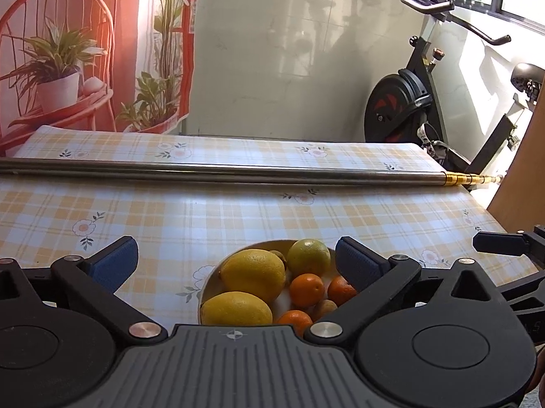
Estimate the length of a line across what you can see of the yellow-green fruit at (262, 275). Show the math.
Physical size ≈ 6.0 cm
Endpoints: (224, 263), (284, 282)
Size in pixels = √((284 - 224)² + (282 - 263)²) = 63 px
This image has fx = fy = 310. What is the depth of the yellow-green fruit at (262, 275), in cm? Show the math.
Distance from the camera = focal length · physical size / size in pixels = 310 · 6.0 / 63 = 29.5 cm
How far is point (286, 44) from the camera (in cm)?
142.2
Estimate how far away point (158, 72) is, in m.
1.069
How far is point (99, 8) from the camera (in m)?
0.702
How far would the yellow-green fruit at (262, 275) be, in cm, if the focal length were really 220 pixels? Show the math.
Distance from the camera = focal length · physical size / size in pixels = 220 · 6.0 / 63 = 21.0 cm
